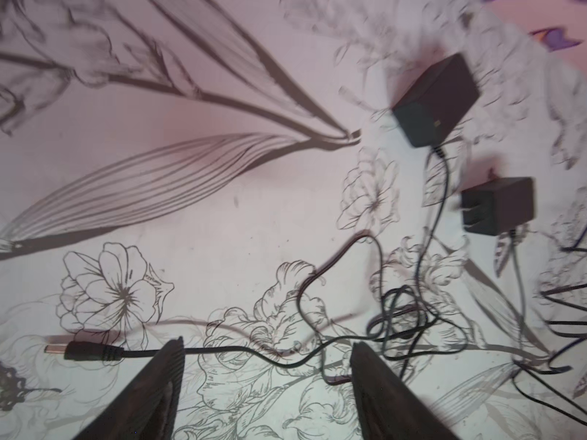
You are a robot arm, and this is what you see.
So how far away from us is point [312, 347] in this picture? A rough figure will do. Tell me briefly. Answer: Roughly 0.18 meters from the viewpoint.
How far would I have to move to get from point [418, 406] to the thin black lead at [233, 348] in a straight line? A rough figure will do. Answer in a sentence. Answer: They're about 0.12 meters apart.
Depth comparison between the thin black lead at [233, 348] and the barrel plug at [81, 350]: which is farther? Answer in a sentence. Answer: The thin black lead is further.
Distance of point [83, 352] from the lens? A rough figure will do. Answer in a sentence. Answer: Point [83, 352] sits about 0.12 meters away.
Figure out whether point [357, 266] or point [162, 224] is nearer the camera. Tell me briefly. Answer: Point [162, 224], by the look of it.
